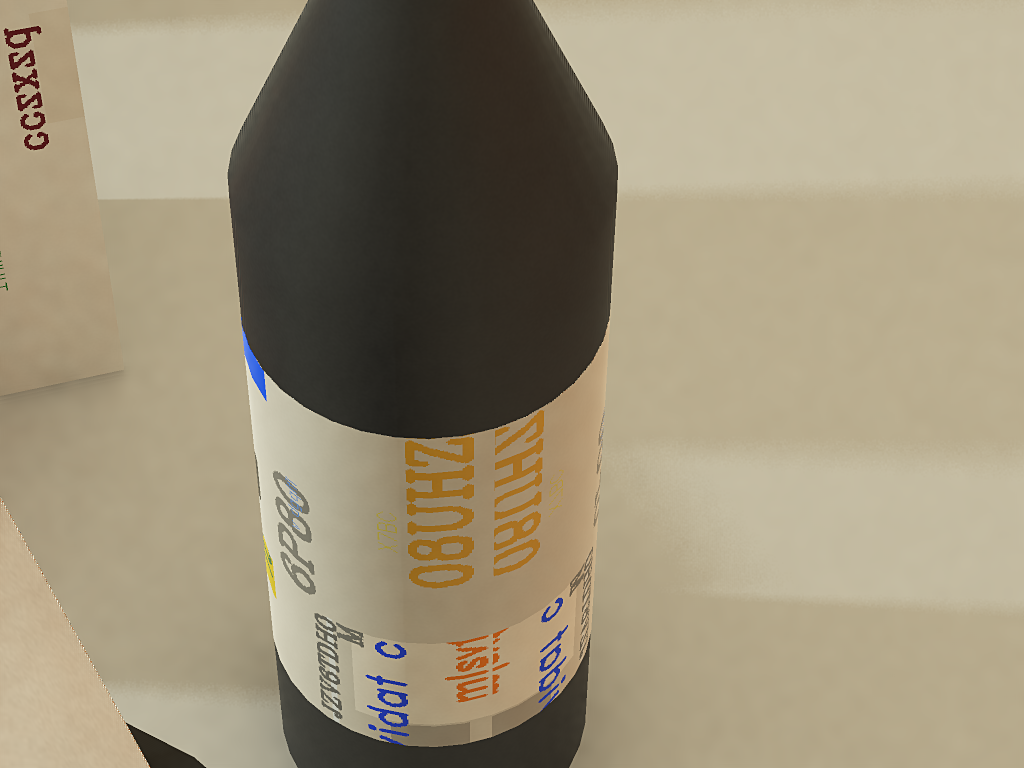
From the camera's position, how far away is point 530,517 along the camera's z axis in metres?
0.528

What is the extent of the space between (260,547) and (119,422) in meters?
0.059

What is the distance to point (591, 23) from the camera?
80.5 centimetres

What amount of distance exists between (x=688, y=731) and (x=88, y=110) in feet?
0.925

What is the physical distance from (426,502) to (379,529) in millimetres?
14

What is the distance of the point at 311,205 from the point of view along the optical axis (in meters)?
0.468

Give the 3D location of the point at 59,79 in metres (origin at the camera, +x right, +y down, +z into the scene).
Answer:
(-0.111, -0.075, 0.623)

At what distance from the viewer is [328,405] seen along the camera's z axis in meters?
0.497

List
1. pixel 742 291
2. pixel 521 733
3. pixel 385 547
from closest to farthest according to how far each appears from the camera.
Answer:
pixel 385 547
pixel 521 733
pixel 742 291

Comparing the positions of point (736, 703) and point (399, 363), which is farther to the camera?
point (736, 703)

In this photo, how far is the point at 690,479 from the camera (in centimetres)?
68.4

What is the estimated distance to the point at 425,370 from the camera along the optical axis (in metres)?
0.483

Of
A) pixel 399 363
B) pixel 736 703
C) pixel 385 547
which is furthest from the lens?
pixel 736 703

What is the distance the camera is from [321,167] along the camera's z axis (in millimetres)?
464

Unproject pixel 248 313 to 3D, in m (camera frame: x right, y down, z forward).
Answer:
(-0.052, -0.014, 0.504)

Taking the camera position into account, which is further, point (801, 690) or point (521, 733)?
point (801, 690)

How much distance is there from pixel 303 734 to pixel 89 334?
14.6 cm

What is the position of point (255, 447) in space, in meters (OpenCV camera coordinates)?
(-0.055, 0.014, 0.544)

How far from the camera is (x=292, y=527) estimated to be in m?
0.540

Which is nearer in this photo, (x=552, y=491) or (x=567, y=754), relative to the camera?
(x=552, y=491)

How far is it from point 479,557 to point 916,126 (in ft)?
0.987

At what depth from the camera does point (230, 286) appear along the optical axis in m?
0.729

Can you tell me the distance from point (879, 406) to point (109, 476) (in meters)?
0.211
